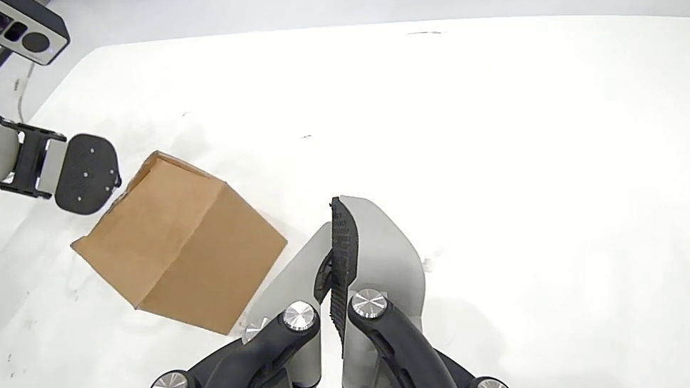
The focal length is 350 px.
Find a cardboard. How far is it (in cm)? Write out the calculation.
Position in the image: (182, 249)
Opposite edges: (134, 307), (234, 192)
Size in pixels = √((234 − 134)² + (307 − 192)²) = 152 px
Actual size ≈ 7.8 cm
Depth = focal length × actual size / size in pixels = 350 × 7.8 / 152 = 18.0 cm
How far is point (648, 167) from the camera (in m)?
0.19
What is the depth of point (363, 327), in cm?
8.0
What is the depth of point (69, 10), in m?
2.91
